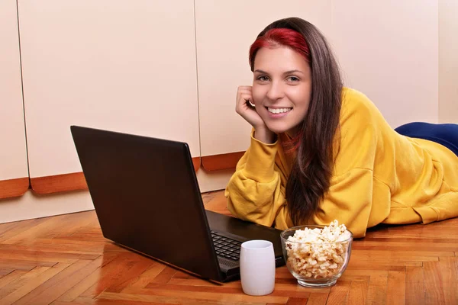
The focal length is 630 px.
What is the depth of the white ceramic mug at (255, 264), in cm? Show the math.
Endpoints: (257, 239), (257, 296)
Real size: about 12.9 cm
Size in the image = 296 - 239 = 57 px
Distance = focal length * real size / size in the image = 630 * 12.9 / 57 = 142.6 cm
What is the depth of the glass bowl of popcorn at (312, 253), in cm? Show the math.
Endpoints: (280, 239), (352, 239)
Real size: about 16.6 cm
Size in the image = 352 - 280 = 72 px
Distance = focal length * real size / size in the image = 630 * 16.6 / 72 = 145.2 cm
